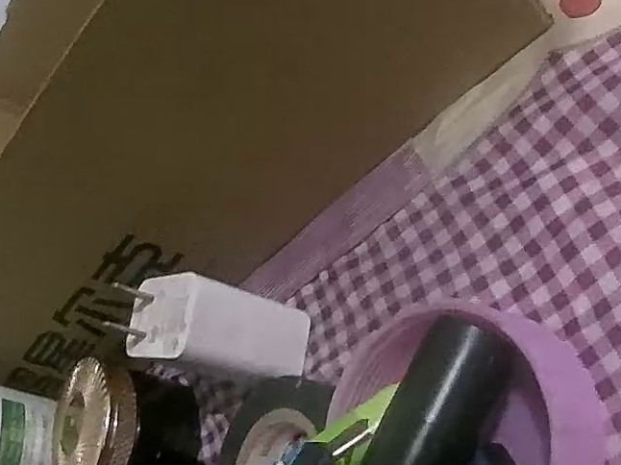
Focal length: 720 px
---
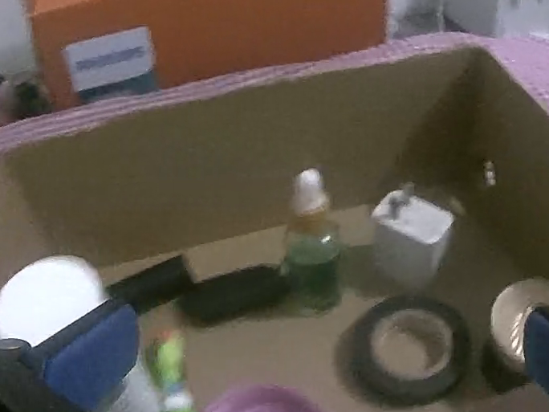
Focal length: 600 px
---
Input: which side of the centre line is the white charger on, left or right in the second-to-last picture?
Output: left
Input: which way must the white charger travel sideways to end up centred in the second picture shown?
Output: left
